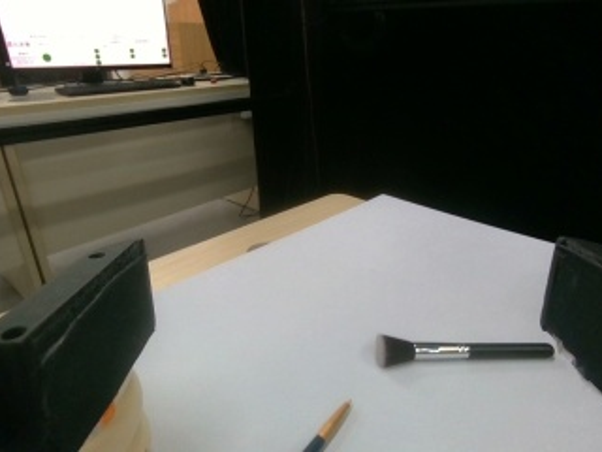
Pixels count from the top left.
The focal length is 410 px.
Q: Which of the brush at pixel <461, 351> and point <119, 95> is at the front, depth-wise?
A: the brush at pixel <461, 351>
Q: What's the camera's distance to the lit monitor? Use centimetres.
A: 151.2 centimetres
